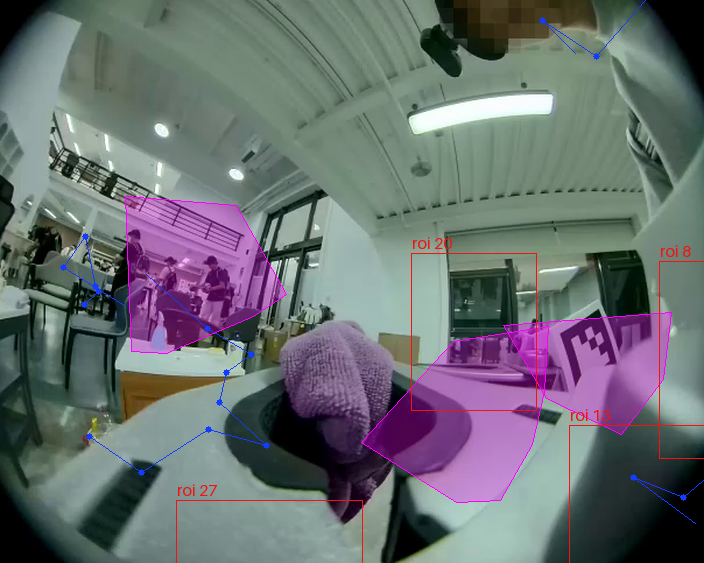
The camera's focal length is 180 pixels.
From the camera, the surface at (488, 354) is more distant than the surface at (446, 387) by 192 centimetres.
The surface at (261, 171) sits 452 centimetres from the camera.
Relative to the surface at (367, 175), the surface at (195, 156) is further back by 134 centimetres.
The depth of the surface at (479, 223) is 227 centimetres.
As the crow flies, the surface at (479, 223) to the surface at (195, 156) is 726 centimetres.
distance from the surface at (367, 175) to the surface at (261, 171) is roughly 442 centimetres
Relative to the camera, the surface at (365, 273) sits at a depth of 304 centimetres.
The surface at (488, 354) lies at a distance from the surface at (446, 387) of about 282 centimetres.
